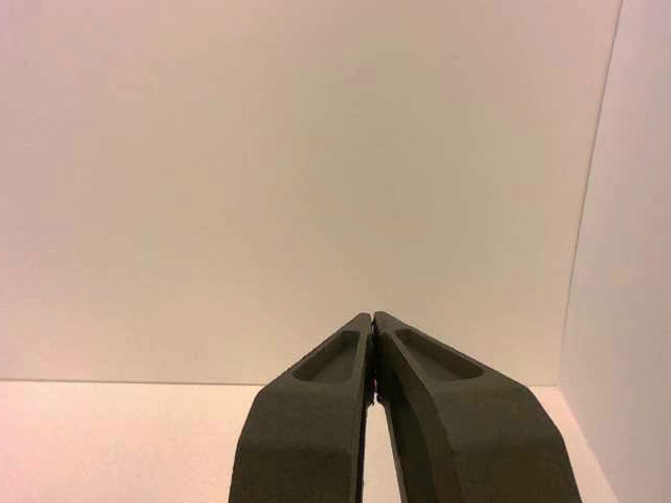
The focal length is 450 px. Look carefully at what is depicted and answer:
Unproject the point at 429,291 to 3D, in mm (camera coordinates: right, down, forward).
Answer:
(118, 50, 555)

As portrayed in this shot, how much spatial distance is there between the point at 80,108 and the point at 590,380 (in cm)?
65.3

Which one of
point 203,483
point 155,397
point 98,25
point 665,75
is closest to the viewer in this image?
point 665,75

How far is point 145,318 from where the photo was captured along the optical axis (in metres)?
0.56

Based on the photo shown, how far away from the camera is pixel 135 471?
0.54 meters

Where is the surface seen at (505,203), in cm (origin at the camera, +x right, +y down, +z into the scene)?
(20.0, -5.6, 51.5)

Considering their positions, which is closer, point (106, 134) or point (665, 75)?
point (665, 75)

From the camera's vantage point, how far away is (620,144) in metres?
0.45

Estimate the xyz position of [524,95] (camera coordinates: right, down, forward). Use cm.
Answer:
(20.5, -16.9, 47.4)

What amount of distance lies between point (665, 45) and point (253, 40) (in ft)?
1.27

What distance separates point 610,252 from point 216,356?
0.49m

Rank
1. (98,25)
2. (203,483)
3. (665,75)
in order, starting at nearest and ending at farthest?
(665,75)
(98,25)
(203,483)

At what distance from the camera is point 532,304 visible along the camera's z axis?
0.56 m

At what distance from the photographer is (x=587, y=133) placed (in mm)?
487

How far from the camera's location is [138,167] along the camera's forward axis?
49.4 centimetres

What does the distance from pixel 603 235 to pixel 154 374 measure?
1.913 ft

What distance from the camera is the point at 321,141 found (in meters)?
0.49

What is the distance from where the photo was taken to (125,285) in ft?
1.80

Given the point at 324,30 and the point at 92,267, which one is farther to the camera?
the point at 92,267

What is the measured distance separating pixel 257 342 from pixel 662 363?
0.44 meters

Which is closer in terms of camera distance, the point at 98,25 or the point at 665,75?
the point at 665,75

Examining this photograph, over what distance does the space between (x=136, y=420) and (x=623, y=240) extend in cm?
62.2

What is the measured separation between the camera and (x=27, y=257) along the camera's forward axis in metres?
0.54
